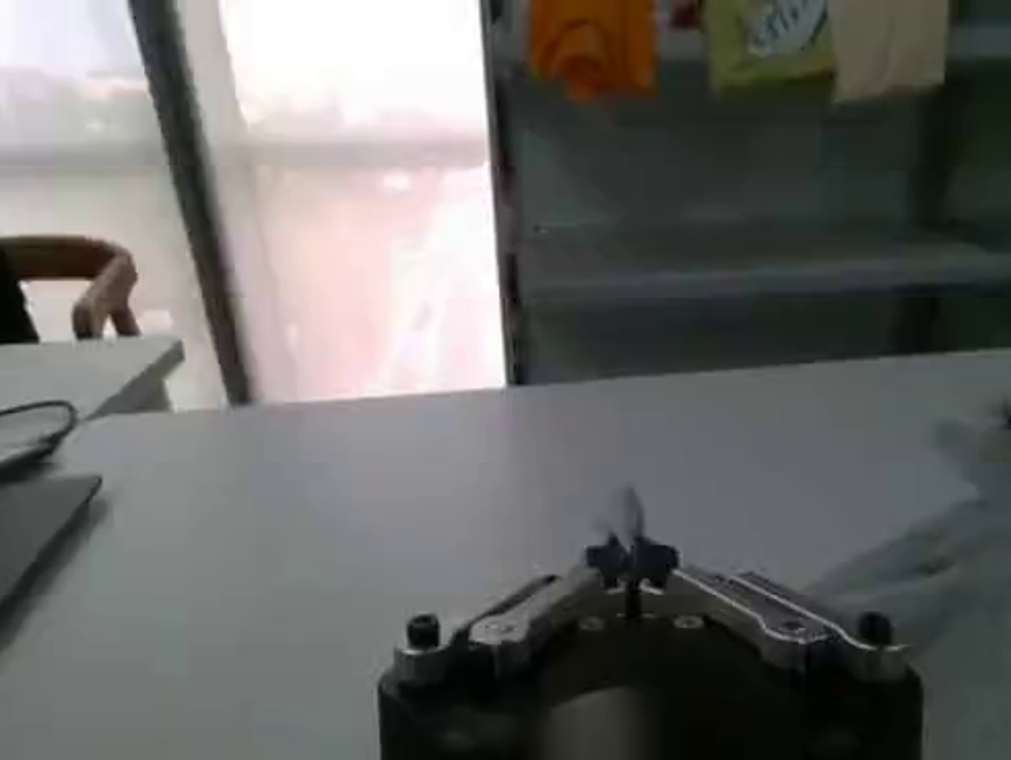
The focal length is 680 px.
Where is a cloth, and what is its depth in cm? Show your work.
Position in the image: (591, 36)
Edge pixels: (529, 49), (655, 49)
Apparent size = 655 - 529 = 126 px
Real size ≈ 18.0 cm
Depth = focal length · real size / apparent size = 680 · 18.0 / 126 = 97.1 cm
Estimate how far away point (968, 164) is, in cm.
134.6
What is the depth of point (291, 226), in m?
1.580
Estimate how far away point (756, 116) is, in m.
1.396
